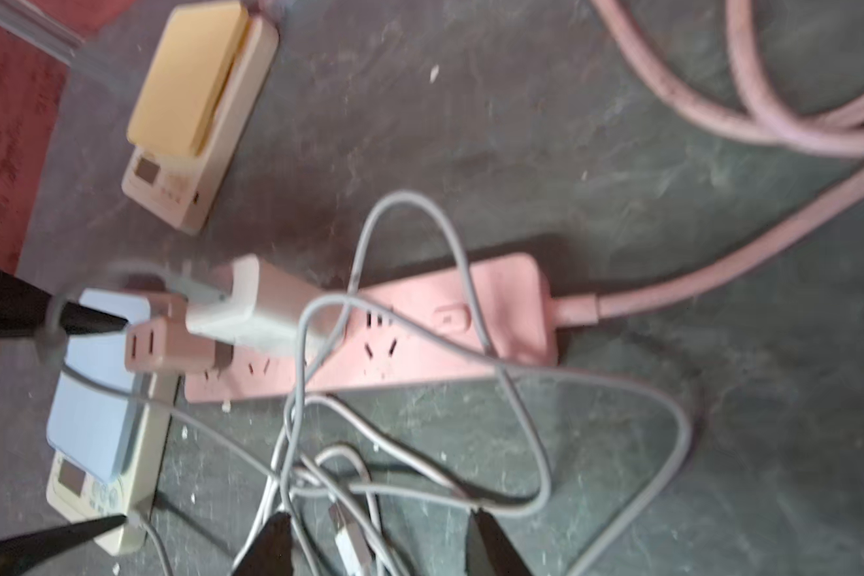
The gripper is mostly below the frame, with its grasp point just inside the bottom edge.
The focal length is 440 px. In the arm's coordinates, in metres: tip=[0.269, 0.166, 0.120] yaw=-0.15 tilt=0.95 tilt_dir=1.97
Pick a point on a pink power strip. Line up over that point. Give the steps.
Pink power strip: at (382, 356)
Going straight down, the gripper lands at: (534, 493)
Offset right in the image ~ -0.058 m
Offset up in the image ~ 0.054 m
Image right, in the arm's axes = (cos(yaw), sin(yaw)) = (cos(-0.15), sin(-0.15)) = (0.989, -0.149)
Image up, in the arm's axes = (-sin(yaw), cos(yaw)) = (0.149, 0.989)
Move = offset right * image right + offset up * image up = -0.058 * (0.989, -0.149) + 0.054 * (0.149, 0.989) = (-0.049, 0.062) m
New position = tip + move = (0.269, 0.166) + (-0.049, 0.062) = (0.220, 0.228) m
Distance to move = sqrt((-0.049)**2 + 0.062**2) = 0.079 m
Lined up already (within 0.02 m)? 0.079 >= 0.02, so no
